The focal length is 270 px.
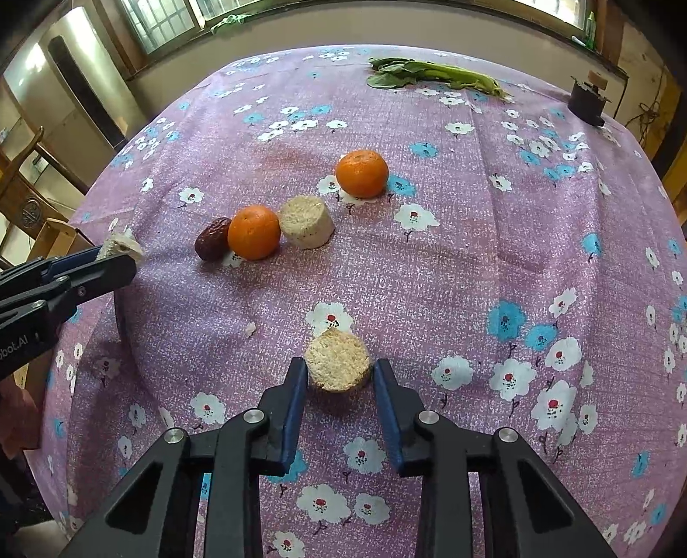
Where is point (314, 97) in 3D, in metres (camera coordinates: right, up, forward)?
(-0.033, 0.221, 0.271)

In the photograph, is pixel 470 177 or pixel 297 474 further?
pixel 470 177

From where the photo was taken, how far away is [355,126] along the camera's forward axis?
223mm

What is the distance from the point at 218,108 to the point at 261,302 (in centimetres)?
35.2

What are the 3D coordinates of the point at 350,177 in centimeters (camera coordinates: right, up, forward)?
(0.5, 6.5, 16.3)

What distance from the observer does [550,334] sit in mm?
110

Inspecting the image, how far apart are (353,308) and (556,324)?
4.53 inches

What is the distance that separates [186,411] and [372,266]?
5.43 inches

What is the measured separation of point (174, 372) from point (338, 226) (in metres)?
0.135

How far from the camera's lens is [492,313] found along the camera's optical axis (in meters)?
0.129

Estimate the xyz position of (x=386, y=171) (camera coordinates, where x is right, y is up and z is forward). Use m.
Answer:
(0.028, 0.070, 0.162)

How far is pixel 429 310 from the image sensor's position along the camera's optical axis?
0.137m

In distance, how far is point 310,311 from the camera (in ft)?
0.475

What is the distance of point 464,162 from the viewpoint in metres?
0.185

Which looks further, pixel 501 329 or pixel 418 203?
pixel 418 203

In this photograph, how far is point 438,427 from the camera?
0.228 ft

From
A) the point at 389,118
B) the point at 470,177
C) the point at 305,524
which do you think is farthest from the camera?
the point at 389,118

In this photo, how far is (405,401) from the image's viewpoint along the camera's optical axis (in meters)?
0.086

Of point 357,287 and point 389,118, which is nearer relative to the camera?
point 357,287

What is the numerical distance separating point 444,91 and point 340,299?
0.949ft

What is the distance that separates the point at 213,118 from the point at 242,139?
12.0 centimetres

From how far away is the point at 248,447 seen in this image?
62mm

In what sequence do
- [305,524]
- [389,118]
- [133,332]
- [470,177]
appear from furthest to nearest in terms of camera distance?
[389,118]
[470,177]
[133,332]
[305,524]
